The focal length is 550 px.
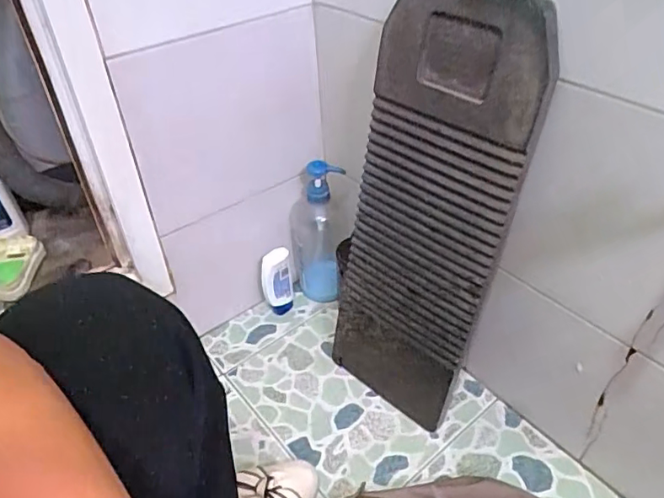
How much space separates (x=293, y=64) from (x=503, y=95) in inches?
16.99

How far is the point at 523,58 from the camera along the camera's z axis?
495 millimetres

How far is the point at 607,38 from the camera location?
1.803ft

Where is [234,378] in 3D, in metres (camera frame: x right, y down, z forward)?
(-0.148, 0.197, 0.843)

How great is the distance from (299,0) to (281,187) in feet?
0.85

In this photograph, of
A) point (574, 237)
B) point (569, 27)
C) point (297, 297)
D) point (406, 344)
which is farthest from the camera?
point (297, 297)

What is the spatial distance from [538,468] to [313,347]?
1.186 feet

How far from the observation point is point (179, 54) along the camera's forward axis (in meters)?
0.71

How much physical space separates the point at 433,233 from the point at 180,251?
40.2 centimetres

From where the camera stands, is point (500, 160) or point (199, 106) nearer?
point (500, 160)

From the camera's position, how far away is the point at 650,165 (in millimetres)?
540

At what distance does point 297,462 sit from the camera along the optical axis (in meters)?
0.72

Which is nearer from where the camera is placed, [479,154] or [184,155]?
[479,154]

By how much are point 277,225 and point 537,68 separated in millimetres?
480

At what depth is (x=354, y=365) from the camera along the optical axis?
81.1 centimetres

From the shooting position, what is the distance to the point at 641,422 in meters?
0.62

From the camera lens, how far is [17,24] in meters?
0.60

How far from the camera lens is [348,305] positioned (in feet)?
2.58

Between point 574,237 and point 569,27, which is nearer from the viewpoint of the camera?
point 569,27

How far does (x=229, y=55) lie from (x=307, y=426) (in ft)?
1.73

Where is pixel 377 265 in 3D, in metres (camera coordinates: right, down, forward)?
(0.060, 0.021, 0.717)

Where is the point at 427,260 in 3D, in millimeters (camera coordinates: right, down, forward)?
(114, 14, 652)

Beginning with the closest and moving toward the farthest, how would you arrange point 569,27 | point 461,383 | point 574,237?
point 569,27 → point 574,237 → point 461,383
